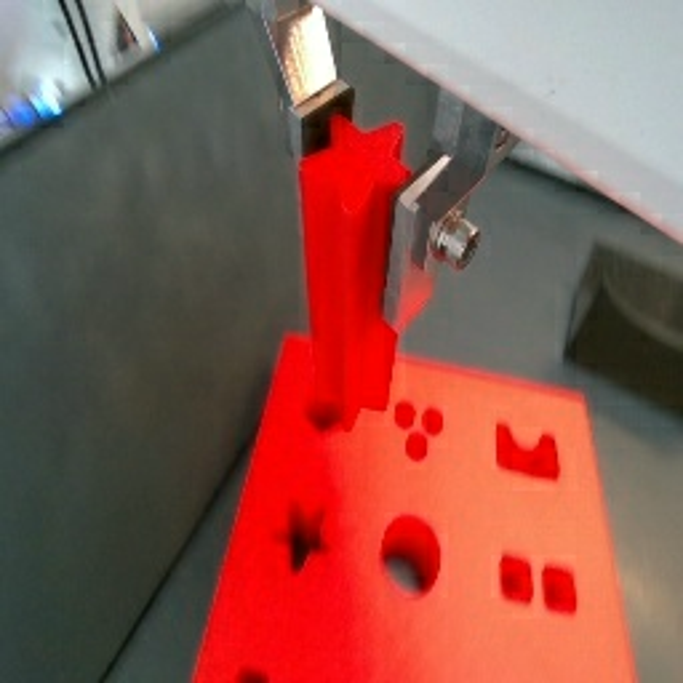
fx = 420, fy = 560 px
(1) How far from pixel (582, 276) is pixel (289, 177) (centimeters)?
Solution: Somewhere around 30.8 cm.
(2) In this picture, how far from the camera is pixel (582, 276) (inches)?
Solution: Estimated at 16.9 in.
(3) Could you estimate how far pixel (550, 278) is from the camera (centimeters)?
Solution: Approximately 44.6 cm.
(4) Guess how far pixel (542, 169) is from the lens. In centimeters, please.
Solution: Approximately 53.3 cm.
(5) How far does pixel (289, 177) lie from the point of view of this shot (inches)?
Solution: 15.1 in, roughly.
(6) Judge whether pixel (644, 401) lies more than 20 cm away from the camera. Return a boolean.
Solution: true
